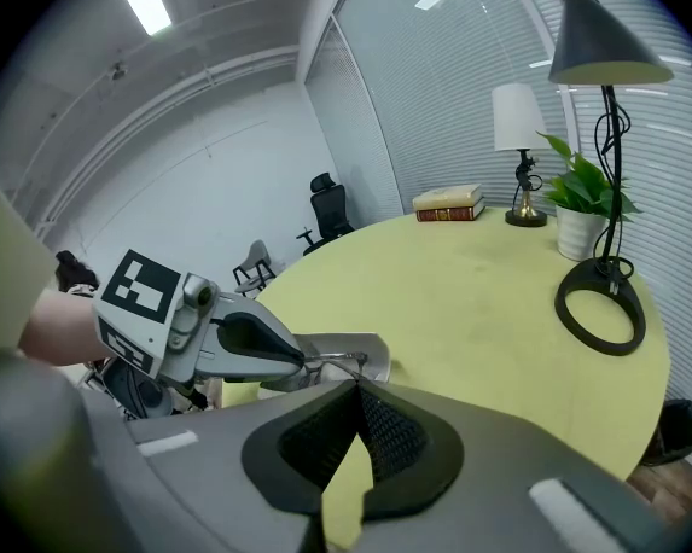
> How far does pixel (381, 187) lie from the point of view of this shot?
1.47 m
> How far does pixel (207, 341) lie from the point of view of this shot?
0.14 m
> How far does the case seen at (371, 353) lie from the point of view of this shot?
0.20 m
